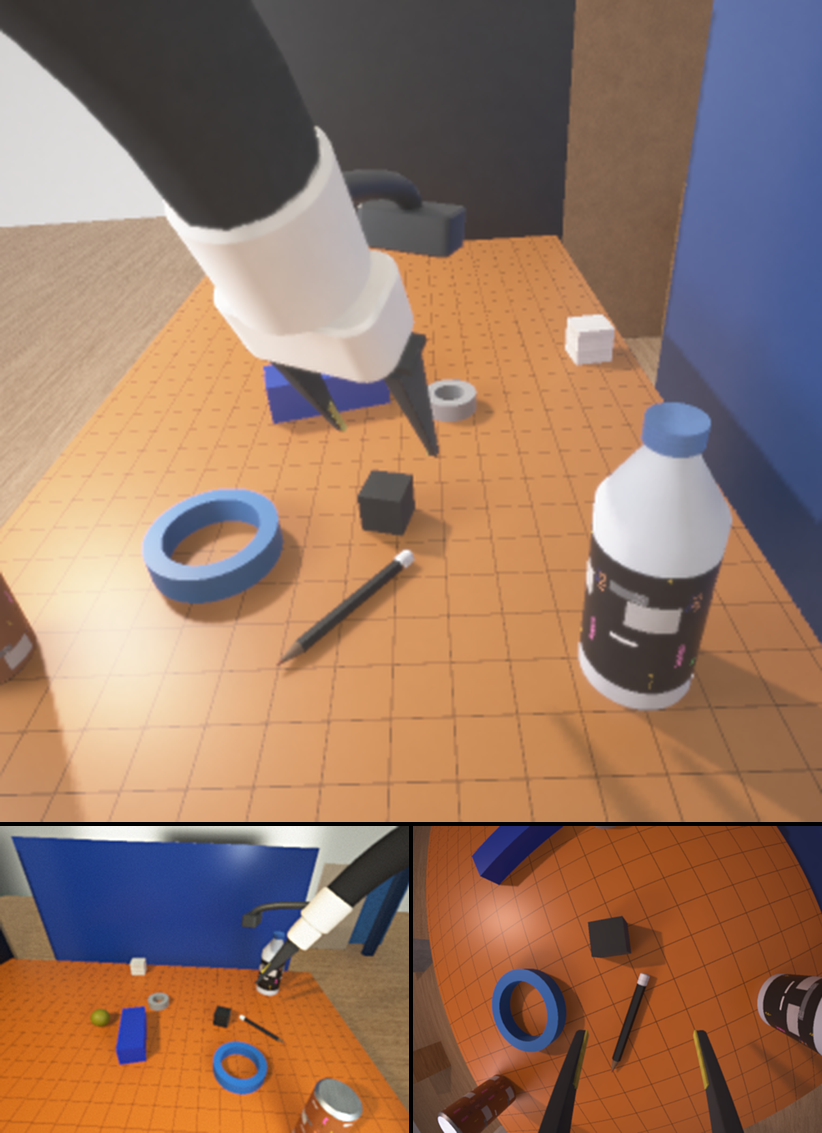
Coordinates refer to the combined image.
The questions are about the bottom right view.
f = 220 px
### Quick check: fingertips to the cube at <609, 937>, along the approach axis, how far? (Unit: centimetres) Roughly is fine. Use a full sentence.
The forward distance from the fingertips along the tool axis to the cube at <609, 937> is 12 cm.

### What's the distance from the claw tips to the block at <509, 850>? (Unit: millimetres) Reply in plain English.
Straight-line range from the fingertips to the block at <509, 850>: 280 mm.

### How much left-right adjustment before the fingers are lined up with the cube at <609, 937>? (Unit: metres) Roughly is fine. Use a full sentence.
The arm's lateral step to align the jaws with the cube at <609, 937> is 0.03 m left.

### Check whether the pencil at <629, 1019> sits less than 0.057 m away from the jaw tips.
No

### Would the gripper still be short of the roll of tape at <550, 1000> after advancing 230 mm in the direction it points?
No

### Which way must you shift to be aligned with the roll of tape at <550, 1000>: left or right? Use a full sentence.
For alignment with the roll of tape at <550, 1000>, the direction of travel is left.

